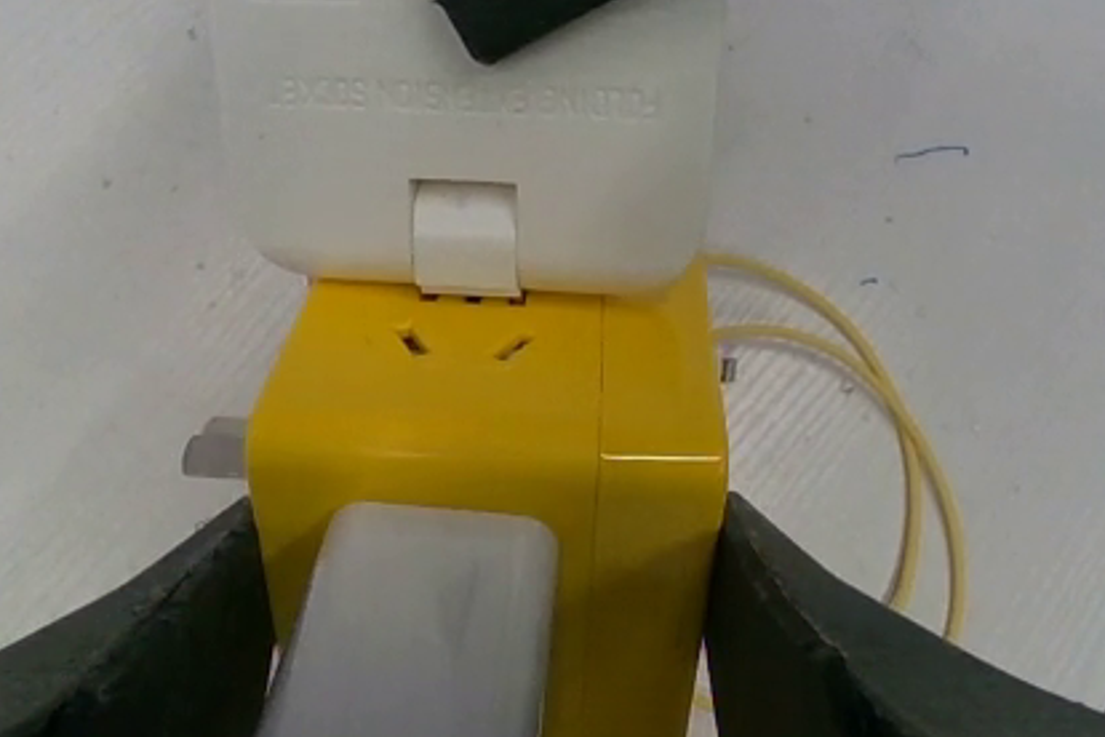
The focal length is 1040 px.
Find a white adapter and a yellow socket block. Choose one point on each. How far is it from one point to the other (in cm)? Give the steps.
White adapter: at (396, 161), depth ≈ 12.9 cm
Yellow socket block: at (564, 409), depth ≈ 12.7 cm
Gap in the image plane ≈ 3.7 cm
Depth gap = 12.9 - 12.7 = 0.2 cm
Straight-line distance = √(gap in the image plane² + depth gap²) = √(3.7² + 0.2²) = 3.7 cm
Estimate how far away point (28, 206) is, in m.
0.25
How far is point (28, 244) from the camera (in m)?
0.25
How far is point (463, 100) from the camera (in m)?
0.12
